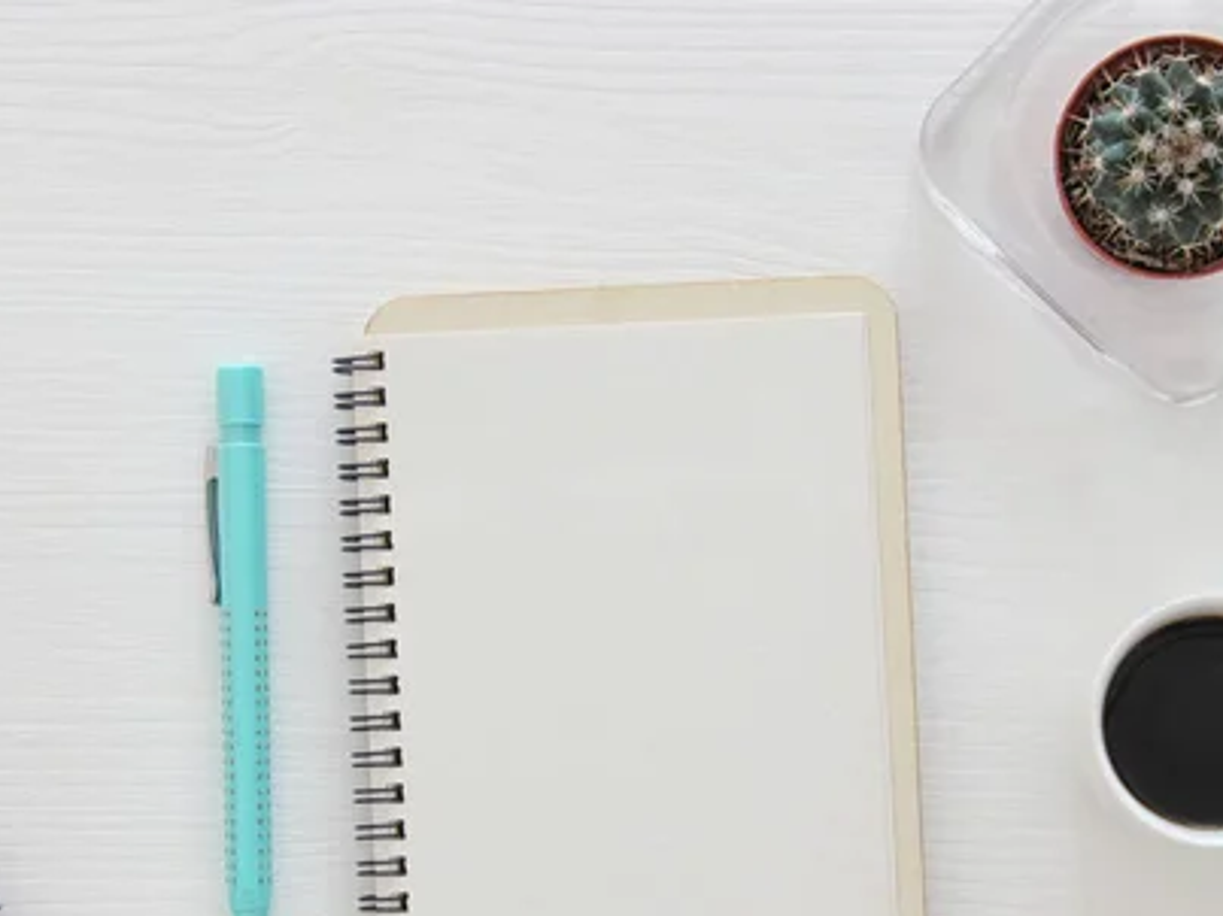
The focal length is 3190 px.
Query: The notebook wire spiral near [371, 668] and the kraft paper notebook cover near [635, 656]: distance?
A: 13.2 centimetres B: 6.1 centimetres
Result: B
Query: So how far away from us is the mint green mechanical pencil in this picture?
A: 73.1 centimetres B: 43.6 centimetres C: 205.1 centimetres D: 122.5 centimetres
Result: A
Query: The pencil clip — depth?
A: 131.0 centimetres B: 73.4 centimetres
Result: B
